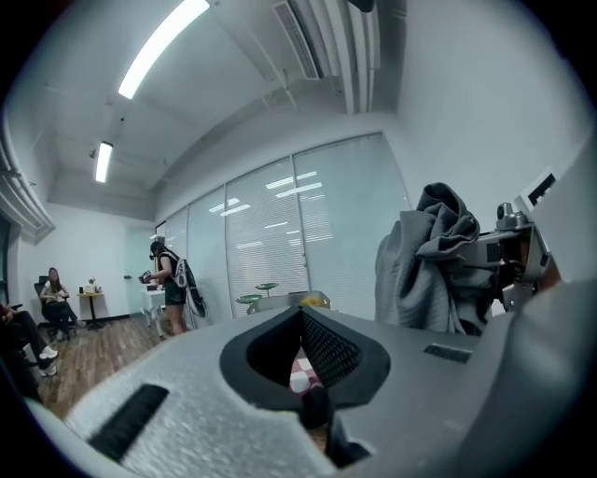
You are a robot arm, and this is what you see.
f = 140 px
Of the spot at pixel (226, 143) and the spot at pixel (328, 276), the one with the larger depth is the spot at pixel (226, 143).
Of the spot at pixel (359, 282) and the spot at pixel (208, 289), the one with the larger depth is the spot at pixel (208, 289).
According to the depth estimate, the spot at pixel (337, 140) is 137 cm from the camera.
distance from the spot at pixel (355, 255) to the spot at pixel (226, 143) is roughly 267 cm
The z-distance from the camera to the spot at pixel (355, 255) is 124 cm.
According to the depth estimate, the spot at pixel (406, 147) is 112 cm from the camera.
